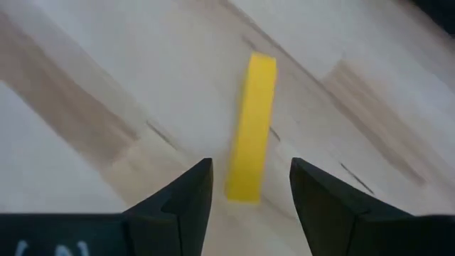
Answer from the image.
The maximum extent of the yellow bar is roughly 2.9 inches.
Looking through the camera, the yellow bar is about 4.3 inches away.
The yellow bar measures 0.6 inches across.
